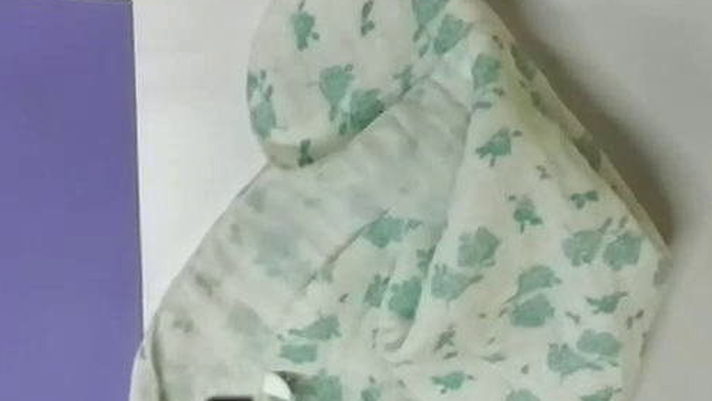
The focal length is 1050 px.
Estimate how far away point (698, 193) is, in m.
0.38
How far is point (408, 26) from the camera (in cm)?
33.5
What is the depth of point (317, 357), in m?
0.39
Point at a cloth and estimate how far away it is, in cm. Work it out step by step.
Position in the image: (419, 285)
Edges: (228, 210), (638, 367)
Size in pixels = √((638 - 228)² + (367 - 210)²) = 439 px
Physical size ≈ 15.5 cm
Distance from the camera = focal length × physical size / size in pixels = 1050 × 15.5 / 439 = 37.1 cm
